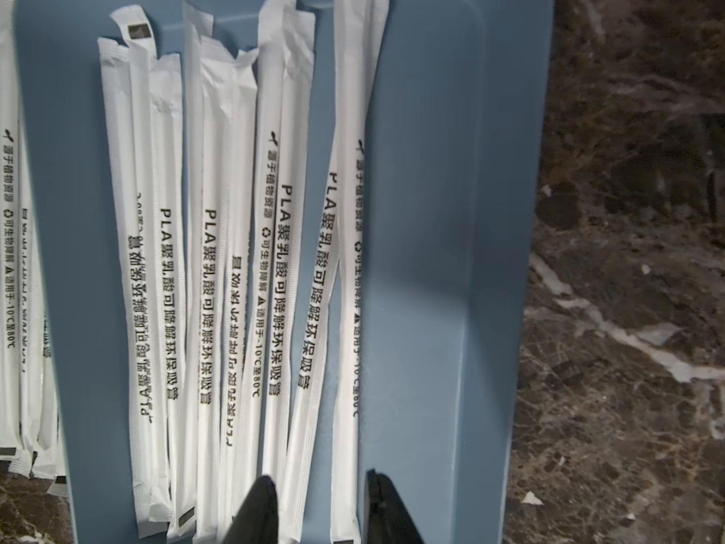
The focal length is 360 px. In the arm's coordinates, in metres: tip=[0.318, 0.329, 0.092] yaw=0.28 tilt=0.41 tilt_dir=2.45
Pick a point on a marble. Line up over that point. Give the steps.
Marble: at (686, 127)
Where the gripper would land: (354, 386)
Error right in the picture ≈ 0.116 m
Error up in the picture ≈ 0.100 m
Picture right, in the arm's axes = (cos(yaw), sin(yaw)) = (cos(0.28), sin(0.28)) = (0.961, 0.276)
Picture up, in the arm's axes = (-sin(yaw), cos(yaw)) = (-0.276, 0.961)
Move = error right · picture right + error up · picture up = 0.116 · (0.961, 0.276) + 0.100 · (-0.276, 0.961) = (0.084, 0.128) m
Goal = tip + move = (0.318, 0.329) + (0.084, 0.128) = (0.402, 0.457) m
Distance to move = √(0.084² + 0.128²) = 0.153 m
Lined up before moving (within 0.02 m)? 0.153 ≥ 0.02, so no
